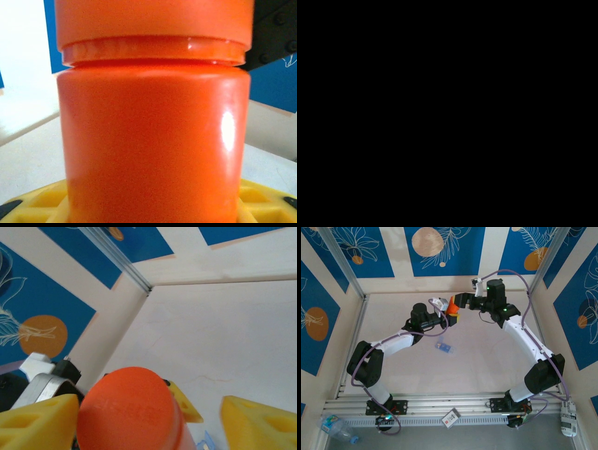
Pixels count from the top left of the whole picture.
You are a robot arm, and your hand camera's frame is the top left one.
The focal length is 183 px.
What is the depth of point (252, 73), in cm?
55.4
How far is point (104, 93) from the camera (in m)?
0.04
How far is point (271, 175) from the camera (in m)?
0.48
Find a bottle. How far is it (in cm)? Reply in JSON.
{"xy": [153, 139], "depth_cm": 4.6}
